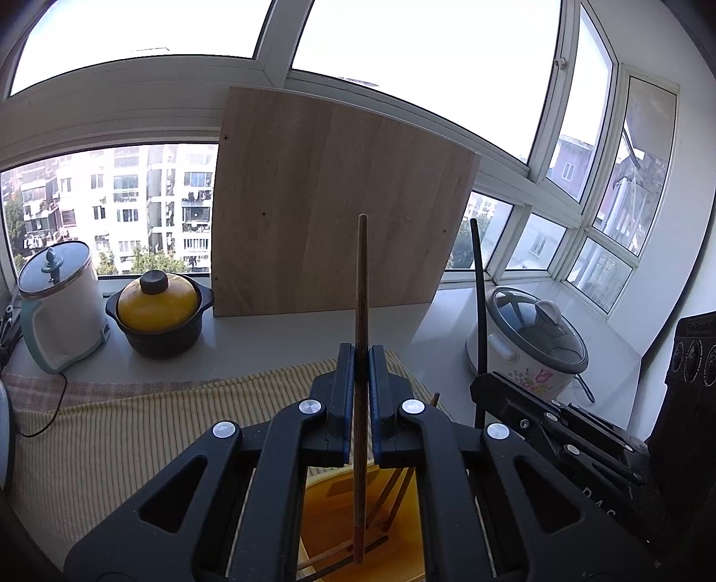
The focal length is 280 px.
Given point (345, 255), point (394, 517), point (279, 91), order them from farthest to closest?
1. point (345, 255)
2. point (279, 91)
3. point (394, 517)

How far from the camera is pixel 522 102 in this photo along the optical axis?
25.75 inches

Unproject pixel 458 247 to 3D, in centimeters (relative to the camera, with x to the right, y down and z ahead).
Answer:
(33.3, -12.1, 87.4)

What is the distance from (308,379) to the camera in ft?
1.36

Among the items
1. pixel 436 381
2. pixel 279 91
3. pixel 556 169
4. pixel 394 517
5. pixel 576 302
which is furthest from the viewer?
pixel 576 302

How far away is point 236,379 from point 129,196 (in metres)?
0.40

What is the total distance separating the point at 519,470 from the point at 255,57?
0.53 m

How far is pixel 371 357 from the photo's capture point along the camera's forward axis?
111 mm

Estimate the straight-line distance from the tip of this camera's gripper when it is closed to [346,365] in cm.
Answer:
3.0

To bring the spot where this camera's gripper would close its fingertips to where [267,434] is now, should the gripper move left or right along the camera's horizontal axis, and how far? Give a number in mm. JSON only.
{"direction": "left", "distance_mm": 25}

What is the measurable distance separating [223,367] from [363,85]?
58.6 cm

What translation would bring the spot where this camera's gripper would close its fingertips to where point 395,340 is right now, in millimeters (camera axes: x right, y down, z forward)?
(79, 85, 439)

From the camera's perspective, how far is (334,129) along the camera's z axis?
0.41 metres

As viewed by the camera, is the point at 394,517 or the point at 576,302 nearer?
the point at 394,517

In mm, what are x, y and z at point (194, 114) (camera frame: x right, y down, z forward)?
(-254, -261, 313)

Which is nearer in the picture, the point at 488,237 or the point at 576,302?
the point at 488,237

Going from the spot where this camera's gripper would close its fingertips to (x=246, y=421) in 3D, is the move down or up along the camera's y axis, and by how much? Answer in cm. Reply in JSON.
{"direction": "down", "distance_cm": 15.3}

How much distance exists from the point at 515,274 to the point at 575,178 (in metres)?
0.63

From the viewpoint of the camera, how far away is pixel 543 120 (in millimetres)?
708

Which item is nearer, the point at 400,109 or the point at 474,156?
the point at 400,109

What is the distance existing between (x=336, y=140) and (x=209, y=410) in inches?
18.15

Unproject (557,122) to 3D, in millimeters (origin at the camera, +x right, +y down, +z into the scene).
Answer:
(723, -584, 678)

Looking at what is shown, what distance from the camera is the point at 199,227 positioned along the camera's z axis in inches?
18.99

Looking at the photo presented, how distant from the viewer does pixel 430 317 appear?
0.68 metres

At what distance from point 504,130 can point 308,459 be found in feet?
3.11

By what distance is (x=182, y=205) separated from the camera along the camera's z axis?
44.2 cm

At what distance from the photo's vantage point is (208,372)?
372 millimetres
